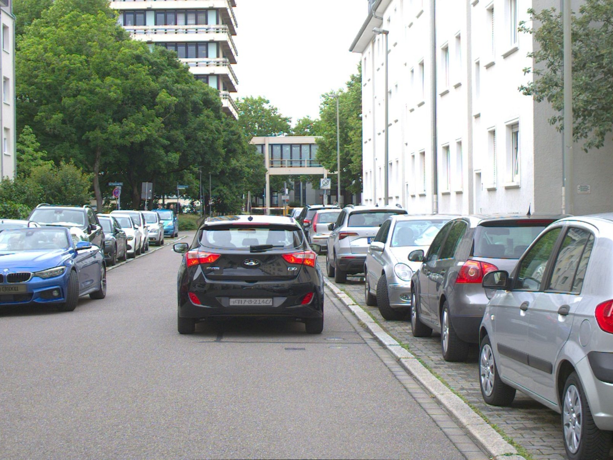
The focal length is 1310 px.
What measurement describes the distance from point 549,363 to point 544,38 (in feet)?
67.5

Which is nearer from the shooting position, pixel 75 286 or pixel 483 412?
pixel 483 412

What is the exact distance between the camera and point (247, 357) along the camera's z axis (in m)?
13.6

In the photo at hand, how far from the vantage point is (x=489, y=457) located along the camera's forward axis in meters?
8.20

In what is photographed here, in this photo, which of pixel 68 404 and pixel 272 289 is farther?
pixel 272 289

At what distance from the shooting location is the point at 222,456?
814 cm

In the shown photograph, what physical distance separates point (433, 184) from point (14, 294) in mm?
27805

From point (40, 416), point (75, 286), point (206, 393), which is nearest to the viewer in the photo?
point (40, 416)

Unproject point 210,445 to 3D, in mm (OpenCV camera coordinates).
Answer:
(-620, 1390, 8518)

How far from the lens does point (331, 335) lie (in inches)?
620

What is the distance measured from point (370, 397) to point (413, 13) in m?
42.2

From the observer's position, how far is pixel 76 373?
12.3 metres

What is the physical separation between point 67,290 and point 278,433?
37.9 ft

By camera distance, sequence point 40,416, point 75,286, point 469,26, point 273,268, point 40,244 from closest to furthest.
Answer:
point 40,416, point 273,268, point 75,286, point 40,244, point 469,26

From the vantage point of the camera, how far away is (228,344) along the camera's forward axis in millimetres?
14830

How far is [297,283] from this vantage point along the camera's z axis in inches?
597

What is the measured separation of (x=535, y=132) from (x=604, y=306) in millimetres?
22149

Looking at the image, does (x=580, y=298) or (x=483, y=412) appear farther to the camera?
(x=483, y=412)

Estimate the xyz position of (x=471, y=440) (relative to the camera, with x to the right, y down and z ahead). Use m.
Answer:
(1.11, 1.40, 8.85)

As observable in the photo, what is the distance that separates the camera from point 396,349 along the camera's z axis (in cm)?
1466

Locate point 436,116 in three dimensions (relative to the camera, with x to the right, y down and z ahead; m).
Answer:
(4.39, -3.80, 44.24)

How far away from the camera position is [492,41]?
34.3 m

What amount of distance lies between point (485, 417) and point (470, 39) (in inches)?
1192
